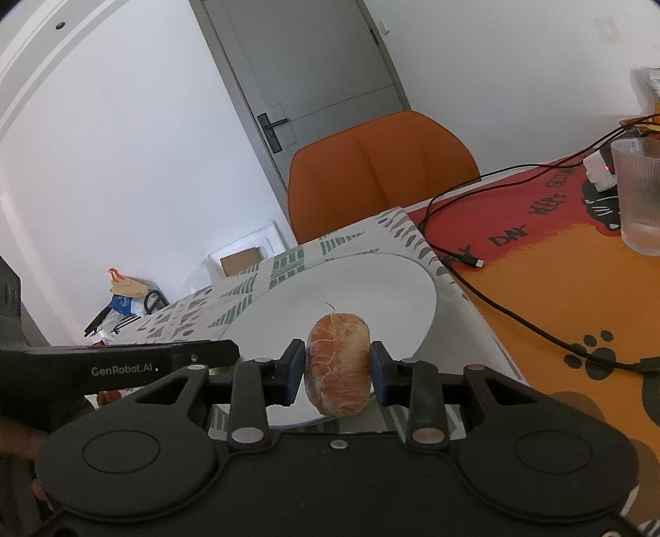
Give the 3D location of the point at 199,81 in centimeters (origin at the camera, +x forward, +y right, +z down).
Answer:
(133.9, -77.4, -106.5)

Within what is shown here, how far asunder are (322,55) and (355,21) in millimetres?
295

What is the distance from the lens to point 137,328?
1.760ft

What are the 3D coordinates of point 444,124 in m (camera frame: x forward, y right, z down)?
(1.237, 0.482, -0.677)

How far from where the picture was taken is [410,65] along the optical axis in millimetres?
1224

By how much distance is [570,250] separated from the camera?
0.245 m

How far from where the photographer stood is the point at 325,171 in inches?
28.48

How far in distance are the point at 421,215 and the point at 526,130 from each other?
1.934ft

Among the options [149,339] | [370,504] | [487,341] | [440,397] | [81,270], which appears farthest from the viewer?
[81,270]

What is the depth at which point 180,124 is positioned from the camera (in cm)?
142.9

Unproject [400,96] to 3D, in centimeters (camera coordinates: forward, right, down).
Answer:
(148.3, 34.1, -98.0)

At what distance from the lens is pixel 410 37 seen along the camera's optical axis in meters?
1.046

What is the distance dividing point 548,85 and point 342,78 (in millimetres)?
1190

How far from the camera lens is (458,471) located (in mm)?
45

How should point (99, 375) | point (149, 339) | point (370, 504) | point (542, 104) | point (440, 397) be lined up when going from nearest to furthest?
1. point (370, 504)
2. point (440, 397)
3. point (99, 375)
4. point (149, 339)
5. point (542, 104)

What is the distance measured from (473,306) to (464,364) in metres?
0.051

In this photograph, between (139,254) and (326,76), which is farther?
(139,254)

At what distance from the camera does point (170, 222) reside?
5.418ft

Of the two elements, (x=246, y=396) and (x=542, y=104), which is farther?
(x=542, y=104)

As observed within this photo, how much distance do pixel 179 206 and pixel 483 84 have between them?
5.438ft

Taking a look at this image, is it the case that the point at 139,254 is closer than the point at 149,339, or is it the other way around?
the point at 149,339

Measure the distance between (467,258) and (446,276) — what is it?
6.0cm

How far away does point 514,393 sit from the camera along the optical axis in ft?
0.230
